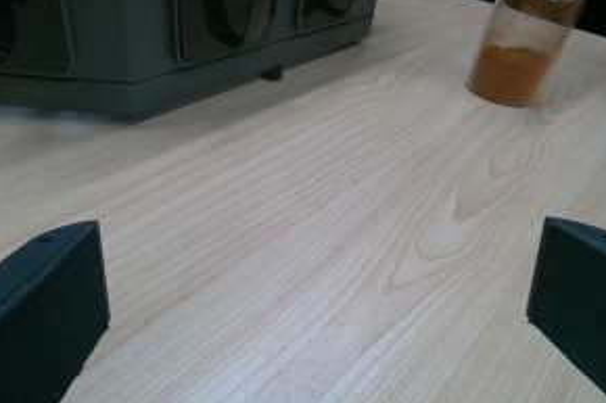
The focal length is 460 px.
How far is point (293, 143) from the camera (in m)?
0.285
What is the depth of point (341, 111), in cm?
32.6
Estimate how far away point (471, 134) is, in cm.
31.8
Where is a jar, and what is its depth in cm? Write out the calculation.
Pixel: (531, 32)
Endpoints: (494, 9), (567, 39)
Size in pixels = sqrt((567 - 494)^2 + (39 - 9)^2) = 79 px
Physical size ≈ 5.6 cm
Depth = focal length * physical size / size in pixels = 460 * 5.6 / 79 = 32.6 cm
